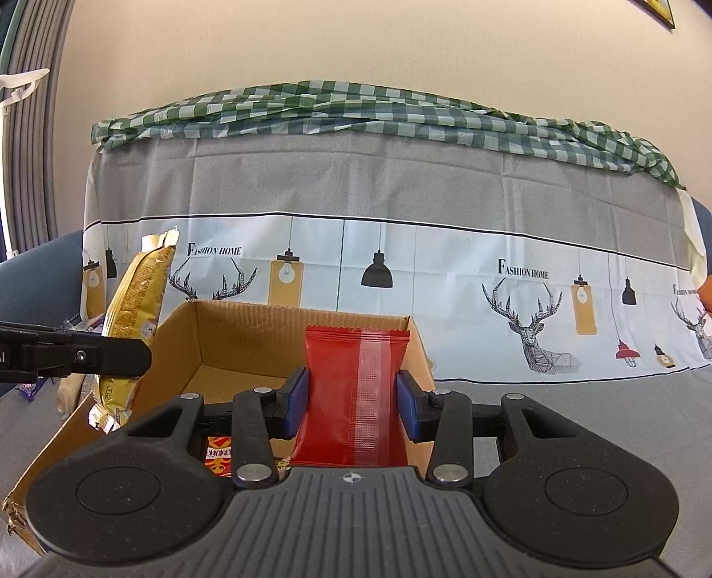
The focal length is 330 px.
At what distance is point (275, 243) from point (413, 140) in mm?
334

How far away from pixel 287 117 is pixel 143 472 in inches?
25.50

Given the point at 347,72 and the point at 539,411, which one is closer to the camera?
the point at 539,411

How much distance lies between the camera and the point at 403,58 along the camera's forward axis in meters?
0.657

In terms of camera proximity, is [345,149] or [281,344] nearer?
[281,344]

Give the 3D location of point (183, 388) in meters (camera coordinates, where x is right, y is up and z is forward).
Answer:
(-0.215, -0.115, 0.374)

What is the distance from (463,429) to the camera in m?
0.073

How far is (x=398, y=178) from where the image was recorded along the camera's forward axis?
59.7 centimetres

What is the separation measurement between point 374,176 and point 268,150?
21.1 cm

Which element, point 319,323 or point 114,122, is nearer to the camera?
point 319,323

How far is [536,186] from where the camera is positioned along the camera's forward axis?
603mm

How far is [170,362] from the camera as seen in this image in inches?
13.46

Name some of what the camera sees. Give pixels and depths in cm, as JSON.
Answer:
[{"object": "red snack packet", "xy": [356, 391], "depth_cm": 13.0}, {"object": "grey cloth", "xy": [578, 400], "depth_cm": 42.9}, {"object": "deer-print cover", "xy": [534, 284], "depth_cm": 59.6}, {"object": "box floor", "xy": [237, 381], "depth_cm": 40.6}, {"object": "yellow packet", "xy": [133, 311], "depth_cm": 14.5}]

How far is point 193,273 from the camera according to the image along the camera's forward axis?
23.15 inches

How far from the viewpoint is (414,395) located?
0.343 ft

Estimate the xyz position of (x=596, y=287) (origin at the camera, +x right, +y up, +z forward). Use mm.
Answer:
(541, 24, 596)

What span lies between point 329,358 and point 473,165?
23.58 inches

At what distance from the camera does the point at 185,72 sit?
0.655m
